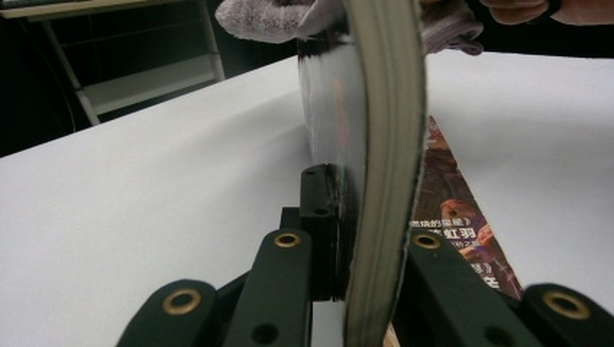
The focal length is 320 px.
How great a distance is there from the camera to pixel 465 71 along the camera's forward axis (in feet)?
1.435

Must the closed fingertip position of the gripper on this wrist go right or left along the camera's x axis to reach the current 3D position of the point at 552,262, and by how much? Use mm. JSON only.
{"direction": "right", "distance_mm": 125}

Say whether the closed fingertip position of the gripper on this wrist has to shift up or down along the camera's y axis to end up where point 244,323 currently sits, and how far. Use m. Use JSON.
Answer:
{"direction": "down", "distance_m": 0.017}

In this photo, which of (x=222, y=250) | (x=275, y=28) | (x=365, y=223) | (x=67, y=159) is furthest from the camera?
(x=67, y=159)

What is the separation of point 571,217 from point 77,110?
184.6 centimetres

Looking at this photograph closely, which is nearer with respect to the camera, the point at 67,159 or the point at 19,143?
the point at 67,159

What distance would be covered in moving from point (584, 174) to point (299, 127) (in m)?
0.243

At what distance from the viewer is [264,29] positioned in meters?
0.228

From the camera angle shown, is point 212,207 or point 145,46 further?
point 145,46

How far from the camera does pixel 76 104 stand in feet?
4.861

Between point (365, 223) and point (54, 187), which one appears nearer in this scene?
point (365, 223)

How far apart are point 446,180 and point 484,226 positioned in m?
0.048

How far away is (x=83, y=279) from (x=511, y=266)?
0.249m

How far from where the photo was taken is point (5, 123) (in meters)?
1.195

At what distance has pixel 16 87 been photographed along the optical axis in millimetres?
1154

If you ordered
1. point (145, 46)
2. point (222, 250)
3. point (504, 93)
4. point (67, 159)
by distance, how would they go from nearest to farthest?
point (222, 250) → point (67, 159) → point (504, 93) → point (145, 46)

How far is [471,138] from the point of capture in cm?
28.7

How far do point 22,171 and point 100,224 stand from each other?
156mm

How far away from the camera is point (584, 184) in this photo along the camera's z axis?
222mm

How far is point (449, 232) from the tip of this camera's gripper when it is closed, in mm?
108

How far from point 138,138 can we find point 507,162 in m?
0.363

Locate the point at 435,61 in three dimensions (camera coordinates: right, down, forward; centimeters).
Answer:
(19.9, -17.5, 48.7)

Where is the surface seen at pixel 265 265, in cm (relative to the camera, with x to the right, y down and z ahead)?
(-0.9, 1.9, 6.7)

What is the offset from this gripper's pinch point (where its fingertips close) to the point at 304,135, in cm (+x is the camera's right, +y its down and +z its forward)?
(-1.2, -4.7, 20.7)

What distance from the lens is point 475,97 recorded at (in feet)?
1.184

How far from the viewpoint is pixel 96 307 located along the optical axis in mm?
173

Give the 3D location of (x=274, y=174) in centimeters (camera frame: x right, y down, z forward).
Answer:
(-2.8, 0.0, 26.5)
